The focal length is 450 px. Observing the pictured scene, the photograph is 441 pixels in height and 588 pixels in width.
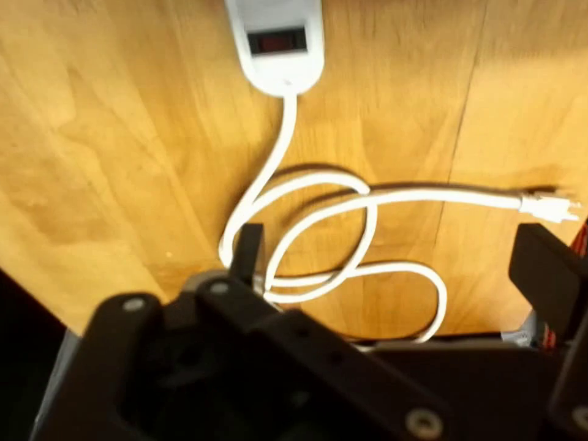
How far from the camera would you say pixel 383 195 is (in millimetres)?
386

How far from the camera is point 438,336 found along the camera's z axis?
2.071ft

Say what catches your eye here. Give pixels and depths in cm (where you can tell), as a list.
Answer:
- wooden tabletop (105, 154): 36.0 cm
- white cable (289, 113)
- dark switch (277, 41): 25.5 cm

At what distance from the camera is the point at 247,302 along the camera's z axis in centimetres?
10.7

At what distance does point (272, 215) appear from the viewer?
42.1 cm

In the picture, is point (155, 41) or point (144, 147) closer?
point (155, 41)

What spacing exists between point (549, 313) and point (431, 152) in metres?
0.246

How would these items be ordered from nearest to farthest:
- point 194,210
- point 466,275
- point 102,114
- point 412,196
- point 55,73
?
1. point 55,73
2. point 102,114
3. point 412,196
4. point 194,210
5. point 466,275

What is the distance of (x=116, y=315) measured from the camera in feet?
0.333

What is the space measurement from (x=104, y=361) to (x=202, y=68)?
0.824 feet

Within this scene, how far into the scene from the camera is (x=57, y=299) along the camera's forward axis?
53.0 centimetres

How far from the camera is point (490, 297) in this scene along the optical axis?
1.801 ft

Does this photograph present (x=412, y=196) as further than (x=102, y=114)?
Yes

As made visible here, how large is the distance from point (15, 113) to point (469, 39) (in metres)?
0.318

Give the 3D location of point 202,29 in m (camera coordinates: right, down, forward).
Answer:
(-0.057, -0.118, 0.283)

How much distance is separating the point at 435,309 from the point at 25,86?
0.487 meters

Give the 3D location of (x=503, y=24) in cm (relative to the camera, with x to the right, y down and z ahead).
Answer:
(13.2, -12.4, 27.9)

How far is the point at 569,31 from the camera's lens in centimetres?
28.2
